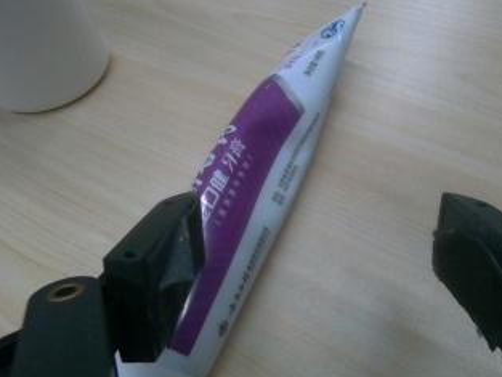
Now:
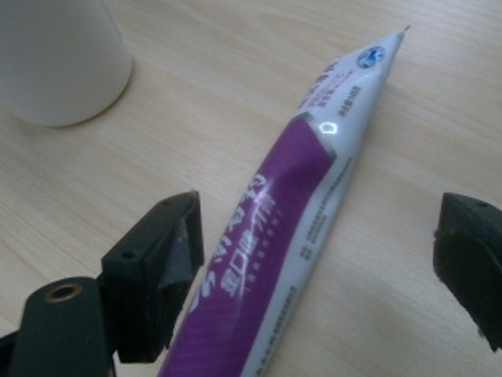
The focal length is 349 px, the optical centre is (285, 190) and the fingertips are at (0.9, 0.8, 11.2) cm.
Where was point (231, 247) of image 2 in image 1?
[202, 186]
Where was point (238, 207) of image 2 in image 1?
[209, 154]
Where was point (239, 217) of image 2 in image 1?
[210, 160]
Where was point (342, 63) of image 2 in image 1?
[307, 39]
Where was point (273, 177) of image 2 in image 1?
[244, 126]
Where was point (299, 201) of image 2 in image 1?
[269, 148]
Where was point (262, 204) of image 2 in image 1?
[232, 147]
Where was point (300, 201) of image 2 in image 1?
[271, 148]
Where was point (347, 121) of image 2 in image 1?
[313, 79]
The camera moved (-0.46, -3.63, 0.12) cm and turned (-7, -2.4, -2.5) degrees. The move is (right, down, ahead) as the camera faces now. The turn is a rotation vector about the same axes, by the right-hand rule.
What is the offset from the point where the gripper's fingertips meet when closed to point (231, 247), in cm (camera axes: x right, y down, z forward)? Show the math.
Same point in image 1: (202, 186)
Lens distortion: small
Without the rotation = (202, 186) rotated by (7, 2.4, 2.5) degrees = (218, 140)
Shift in y = 140 − 247 = -107 px
Pixels from centre = 140 − 190 = -50 px
Depth = (focal length × move down − pixels from centre × move ahead) ÷ shift = (349 × (-3.63) − (-50) × 0.12) ÷ (-107) = (-1266.87 − (-6)) ÷ (-107) = -1260.87 ÷ (-107) = 11.8 cm
Right of the camera = (x − centre x) × depth ÷ focal length = (231 − 285) × 11.8 ÷ 349 = -1.8 cm
Down from the camera = (y − centre y) × depth ÷ focal length = (247 − 190) × 11.8 ÷ 349 = 1.9 cm
Offset = (right, down, depth) − fingertips = (-1.8, 1.9, 11.8) − (0.9, 0.8, 11.2) = (-2.7, 1.1, 0.6) cm
Between the fingers? maybe
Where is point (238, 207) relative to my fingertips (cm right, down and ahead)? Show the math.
Same point in image 1: (209, 154)
Lens distortion: small
Without the rotation = (209, 154) rotated by (7, 2.4, 2.5) degrees = (225, 108)
Shift in y = 108 − 207 = -99 px
Pixels from centre = 108 − 190 = -82 px
Depth = (focal length × move down − pixels from centre × move ahead) ÷ shift = (349 × (-3.63) − (-82) × 0.12) ÷ (-99) = (-1266.87 − (-9.84)) ÷ (-99) = -1257.03 ÷ (-99) = 12.7 cm
Right of the camera = (x − centre x) × depth ÷ focal length = (238 − 285) × 12.7 ÷ 349 = -1.7 cm
Down from the camera = (y − centre y) × depth ÷ focal length = (207 − 190) × 12.7 ÷ 349 = 0.6 cm
Offset = (right, down, depth) − fingertips = (-1.7, 0.6, 12.7) − (0.9, 0.8, 11.2) = (-2.6, -0.2, 1.5) cm
Between the fingers? maybe
